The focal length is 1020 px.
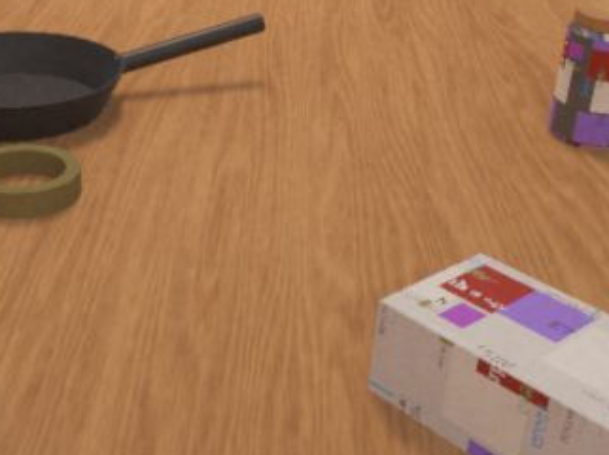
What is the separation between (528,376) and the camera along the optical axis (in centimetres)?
56.6

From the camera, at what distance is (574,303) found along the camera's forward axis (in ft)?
2.10

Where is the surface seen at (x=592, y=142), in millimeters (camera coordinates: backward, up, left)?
(-1028, 82, -277)

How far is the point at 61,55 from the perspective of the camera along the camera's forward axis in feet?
3.68

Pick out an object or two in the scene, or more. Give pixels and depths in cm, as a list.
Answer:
- pan (31, 80): 110.8 cm
- jar (606, 74): 99.7 cm
- box (541, 387): 55.8 cm

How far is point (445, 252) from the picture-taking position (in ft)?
2.72

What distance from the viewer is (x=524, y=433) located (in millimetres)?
572

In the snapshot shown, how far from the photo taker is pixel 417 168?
38.18 inches

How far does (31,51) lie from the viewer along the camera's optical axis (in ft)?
3.70

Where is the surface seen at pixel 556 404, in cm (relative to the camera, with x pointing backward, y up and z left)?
(-55.1, -9.3, -13.1)

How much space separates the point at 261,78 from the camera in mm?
1169

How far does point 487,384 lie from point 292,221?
0.31 meters
